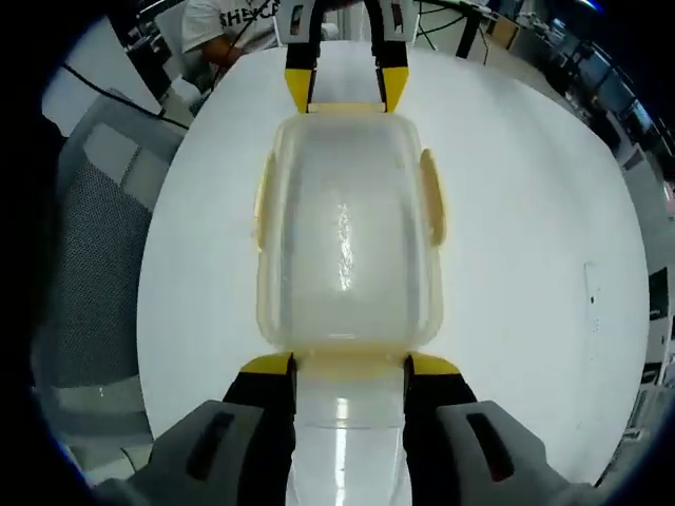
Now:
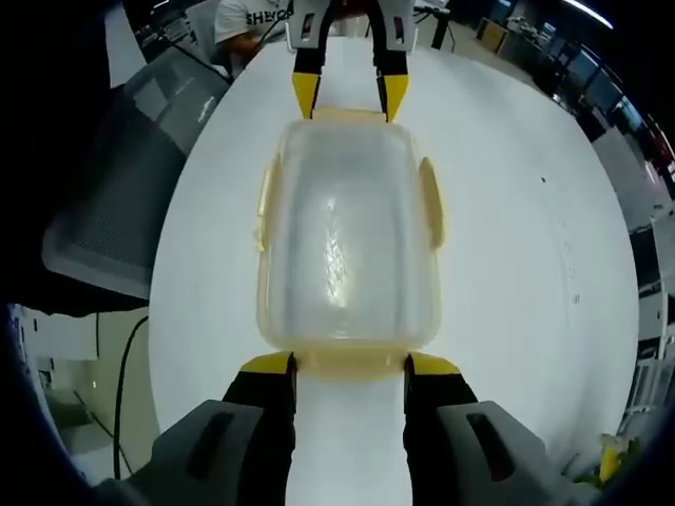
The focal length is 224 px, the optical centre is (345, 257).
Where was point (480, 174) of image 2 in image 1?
[527, 335]
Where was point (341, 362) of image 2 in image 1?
moved
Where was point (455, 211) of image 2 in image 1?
hidden
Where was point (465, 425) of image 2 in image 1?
on the gripper
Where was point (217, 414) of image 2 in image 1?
on the gripper
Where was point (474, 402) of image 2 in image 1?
on the gripper
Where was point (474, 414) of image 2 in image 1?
on the gripper
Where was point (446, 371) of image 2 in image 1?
on the gripper
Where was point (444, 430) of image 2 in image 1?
on the gripper
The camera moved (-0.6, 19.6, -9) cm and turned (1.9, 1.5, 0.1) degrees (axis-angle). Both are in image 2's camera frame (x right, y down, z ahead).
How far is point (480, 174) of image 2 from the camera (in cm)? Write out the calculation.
Match in image 1: (527, 335)
Lens distortion: too large to triangulate
Depth by eye ≈ 25.0 cm
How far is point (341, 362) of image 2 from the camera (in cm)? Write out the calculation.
Match in image 1: it moved, so can't triangulate
Depth by eye ≈ 11.2 cm
